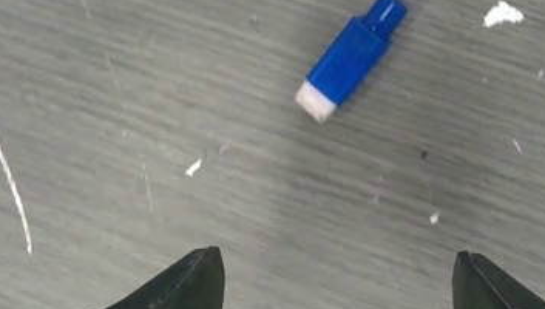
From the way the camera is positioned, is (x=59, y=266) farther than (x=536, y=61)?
Yes

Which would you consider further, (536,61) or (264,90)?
(264,90)

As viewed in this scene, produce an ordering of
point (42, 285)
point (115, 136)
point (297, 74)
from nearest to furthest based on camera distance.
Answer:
1. point (297, 74)
2. point (115, 136)
3. point (42, 285)

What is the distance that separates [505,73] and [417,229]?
0.177 ft

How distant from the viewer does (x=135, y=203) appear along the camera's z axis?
0.754 feet

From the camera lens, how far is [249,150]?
0.701 feet

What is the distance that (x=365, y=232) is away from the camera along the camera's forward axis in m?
0.208

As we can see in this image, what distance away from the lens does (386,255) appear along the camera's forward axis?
207mm

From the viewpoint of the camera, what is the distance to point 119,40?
21.9 centimetres

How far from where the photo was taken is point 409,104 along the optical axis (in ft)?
0.641

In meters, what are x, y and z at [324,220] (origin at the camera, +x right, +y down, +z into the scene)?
(0.017, 0.021, 0.211)

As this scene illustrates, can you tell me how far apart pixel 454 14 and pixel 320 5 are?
0.039m

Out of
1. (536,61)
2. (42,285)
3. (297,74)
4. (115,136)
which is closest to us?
(536,61)

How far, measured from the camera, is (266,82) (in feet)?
0.680

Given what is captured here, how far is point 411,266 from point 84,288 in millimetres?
117

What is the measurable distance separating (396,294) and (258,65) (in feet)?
0.274

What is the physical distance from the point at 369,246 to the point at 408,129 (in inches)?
1.56

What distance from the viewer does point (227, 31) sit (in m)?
0.207

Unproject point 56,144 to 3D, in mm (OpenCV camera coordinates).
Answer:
(-72, -3, 234)

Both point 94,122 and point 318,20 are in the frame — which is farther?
point 94,122

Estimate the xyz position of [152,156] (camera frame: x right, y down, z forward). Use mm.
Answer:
(-39, 1, 224)

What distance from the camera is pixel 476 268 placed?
4.96 inches
